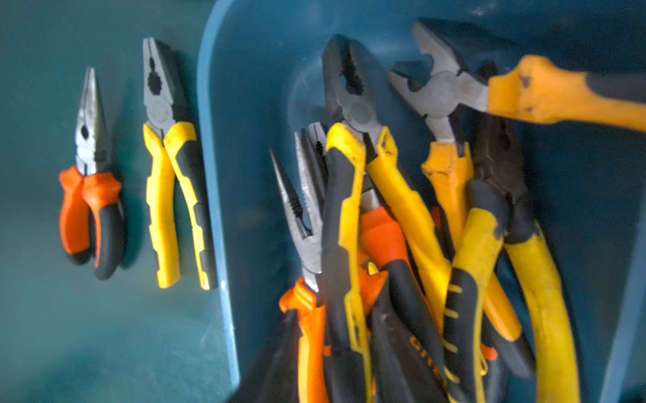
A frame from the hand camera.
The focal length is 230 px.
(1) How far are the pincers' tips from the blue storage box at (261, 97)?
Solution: approx. 11 centimeters
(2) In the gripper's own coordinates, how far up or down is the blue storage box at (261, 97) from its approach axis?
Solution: up: 8 centimeters
